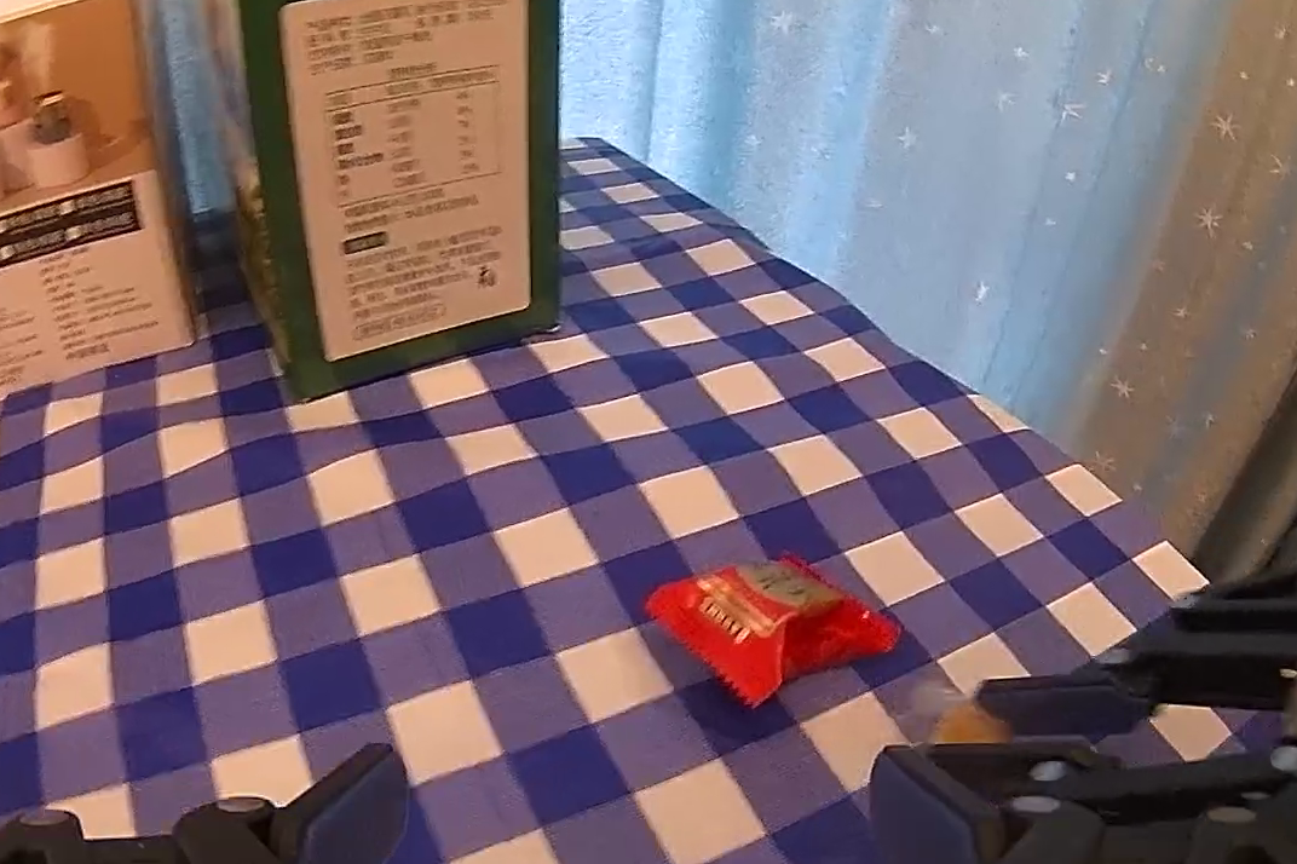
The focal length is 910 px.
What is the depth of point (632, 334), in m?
0.413
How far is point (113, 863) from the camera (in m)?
0.082
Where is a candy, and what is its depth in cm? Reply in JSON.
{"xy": [961, 723], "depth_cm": 24.7}
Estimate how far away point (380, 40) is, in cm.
28.0
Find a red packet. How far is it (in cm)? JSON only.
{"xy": [766, 621], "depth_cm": 25.2}
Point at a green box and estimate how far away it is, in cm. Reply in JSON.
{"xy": [411, 173], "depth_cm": 32.3}
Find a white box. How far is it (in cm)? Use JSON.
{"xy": [35, 186], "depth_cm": 31.0}
